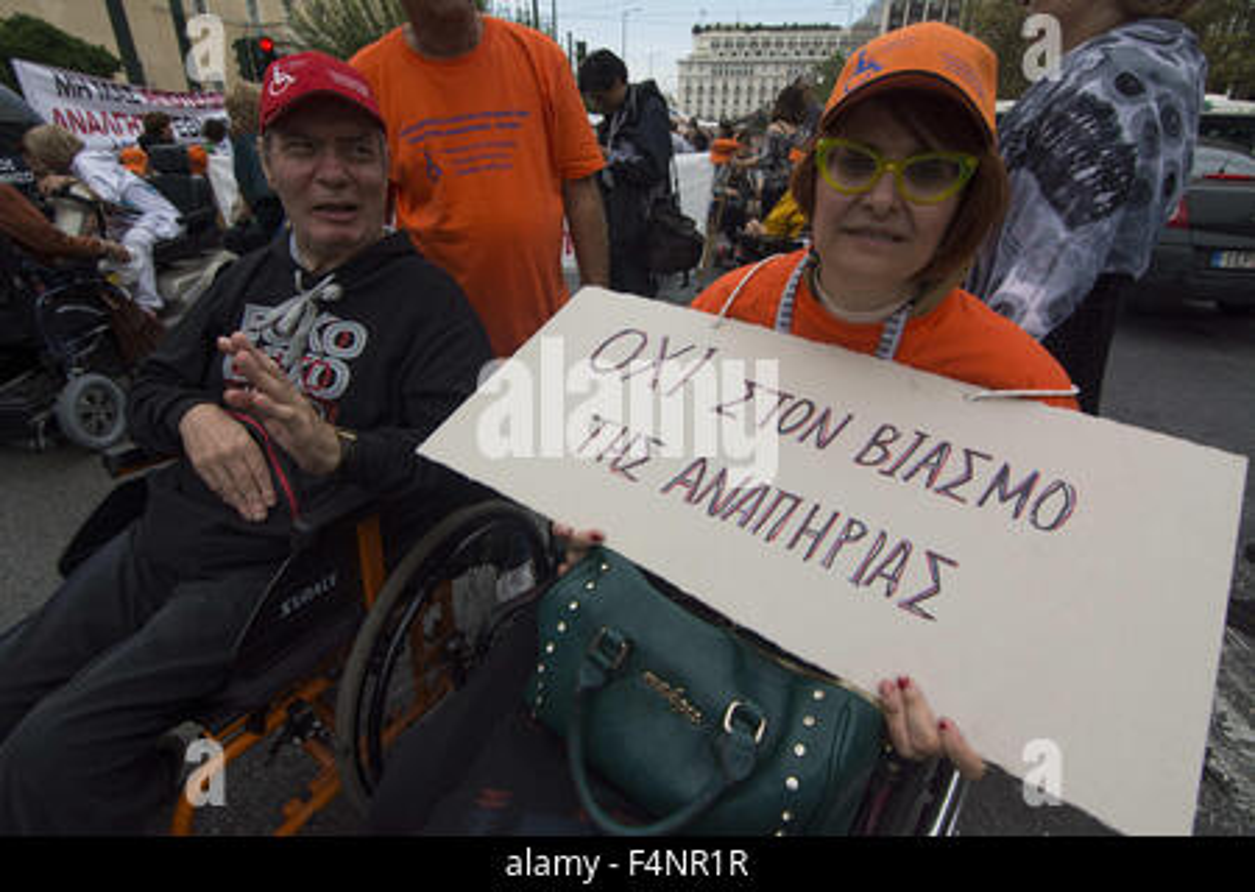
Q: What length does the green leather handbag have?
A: Roughly 319 millimeters.
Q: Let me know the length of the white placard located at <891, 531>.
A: Roughly 671 millimeters.
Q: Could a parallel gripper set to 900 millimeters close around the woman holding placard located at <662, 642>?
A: Yes.
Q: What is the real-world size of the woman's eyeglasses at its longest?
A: Roughly 148 millimeters.
